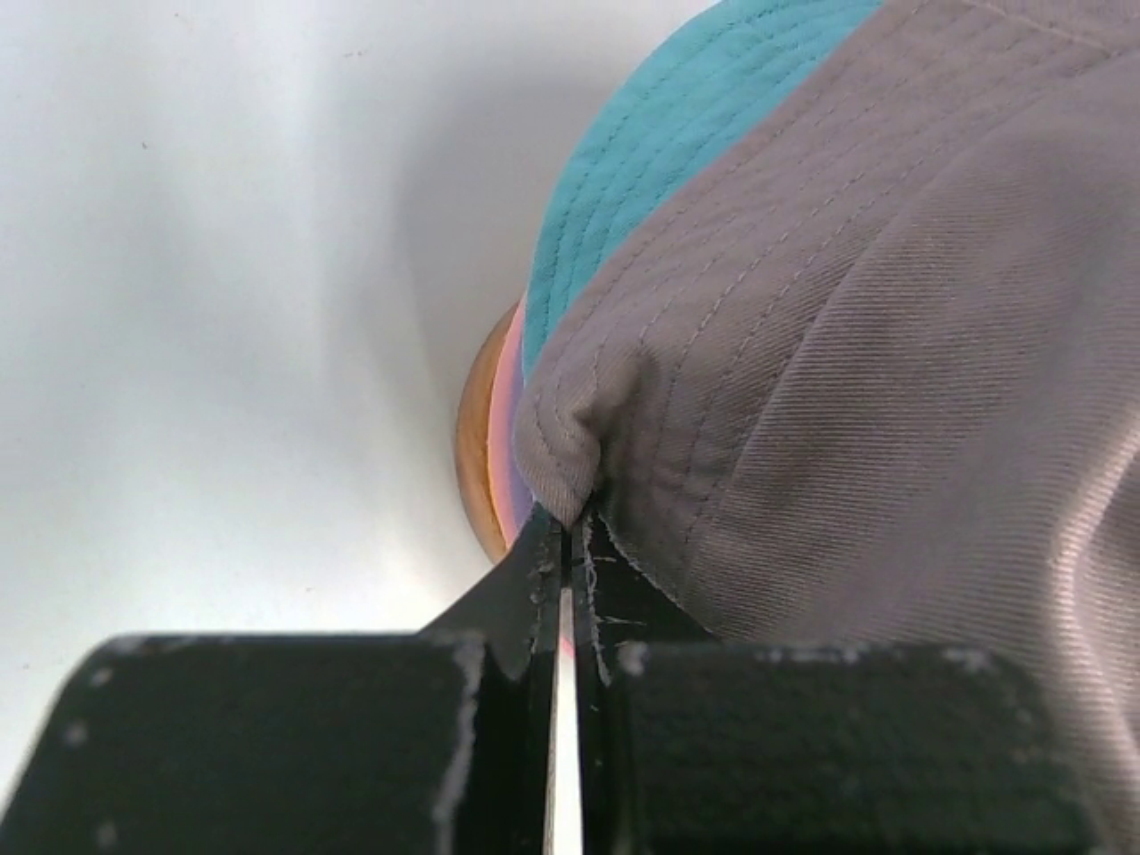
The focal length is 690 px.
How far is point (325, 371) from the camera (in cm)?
23.8
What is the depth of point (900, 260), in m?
0.112
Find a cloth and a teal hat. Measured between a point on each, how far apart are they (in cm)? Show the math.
Cloth: pixel (841, 392), depth ≈ 11.3 cm
Teal hat: pixel (725, 70), depth ≈ 15.3 cm
Difference in the image plane ≈ 7.4 cm
Depth difference = 15.3 - 11.3 = 4.0 cm
Straight-line distance = sqrt(difference in the image plane^2 + depth difference^2) = sqrt(7.4^2 + 4.0^2) = 8.4 cm
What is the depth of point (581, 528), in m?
0.122
